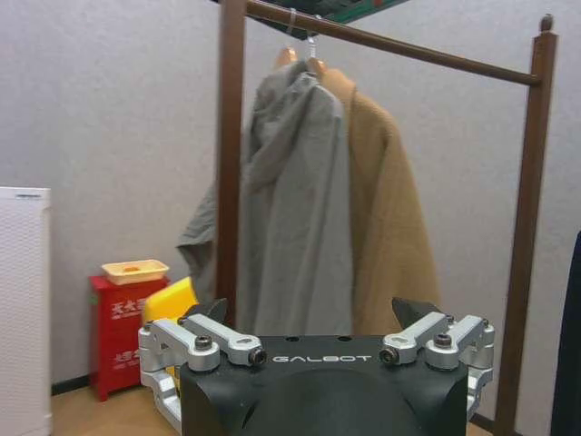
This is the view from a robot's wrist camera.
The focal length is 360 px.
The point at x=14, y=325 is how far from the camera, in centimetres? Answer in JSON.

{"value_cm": 123}

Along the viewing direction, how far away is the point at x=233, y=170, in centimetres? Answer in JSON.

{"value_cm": 53}

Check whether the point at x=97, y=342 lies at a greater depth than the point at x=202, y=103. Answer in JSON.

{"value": false}

